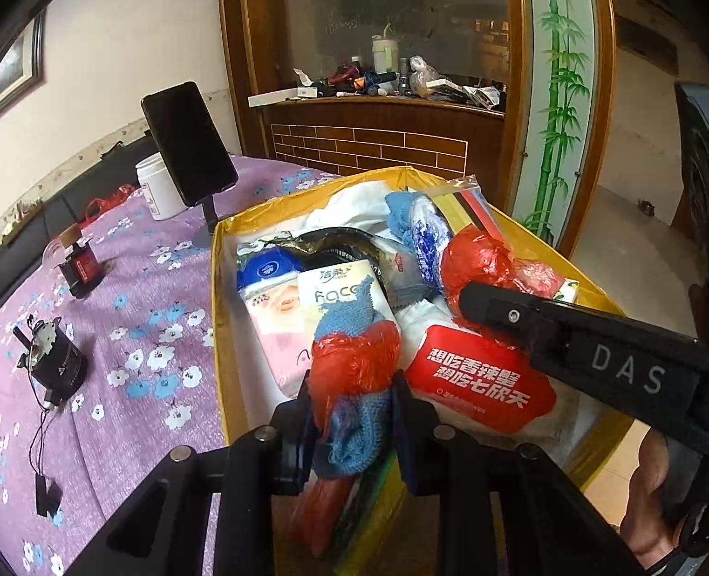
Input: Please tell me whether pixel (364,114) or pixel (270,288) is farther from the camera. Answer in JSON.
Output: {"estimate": "pixel (364,114)"}
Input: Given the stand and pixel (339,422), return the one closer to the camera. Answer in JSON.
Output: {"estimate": "pixel (339,422)"}
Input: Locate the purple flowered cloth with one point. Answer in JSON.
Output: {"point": [137, 311]}
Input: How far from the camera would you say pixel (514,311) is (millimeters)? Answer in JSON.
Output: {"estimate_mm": 98}
